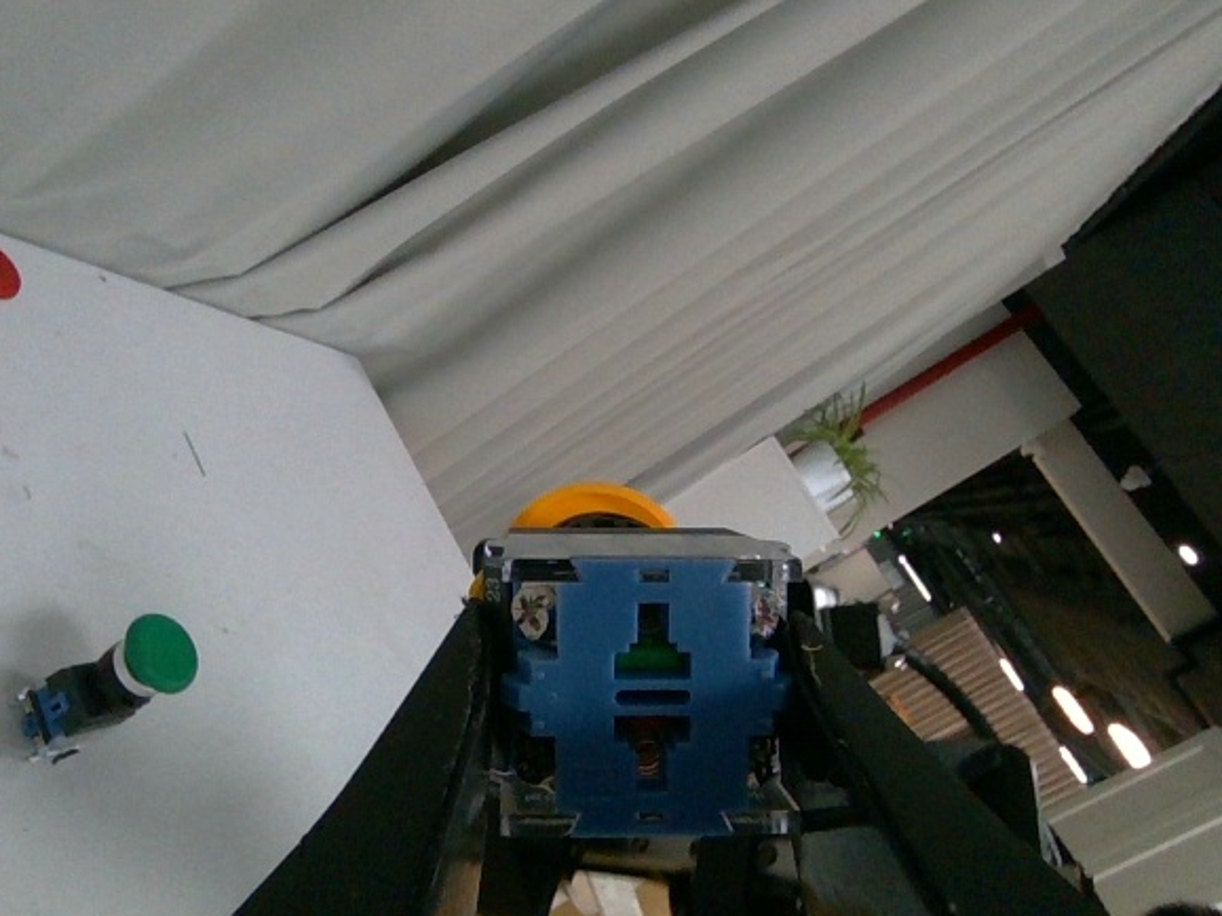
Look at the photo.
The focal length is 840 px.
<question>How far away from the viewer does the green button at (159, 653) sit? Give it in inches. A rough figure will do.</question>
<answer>14 in</answer>
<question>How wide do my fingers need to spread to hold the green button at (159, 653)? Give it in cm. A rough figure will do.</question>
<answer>3 cm</answer>
